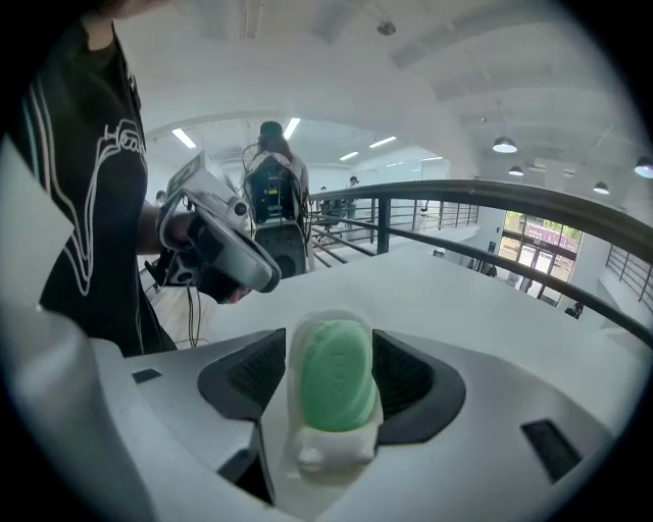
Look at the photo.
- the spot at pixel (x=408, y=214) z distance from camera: 13.2 feet.
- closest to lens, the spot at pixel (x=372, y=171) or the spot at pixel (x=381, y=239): The spot at pixel (x=381, y=239).
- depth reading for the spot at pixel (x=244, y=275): 0.4 feet.
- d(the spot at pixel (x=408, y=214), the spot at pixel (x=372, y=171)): 8.2 feet.
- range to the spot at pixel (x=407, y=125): 8.4 feet.
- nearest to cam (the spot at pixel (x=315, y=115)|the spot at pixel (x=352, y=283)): The spot at pixel (x=352, y=283).
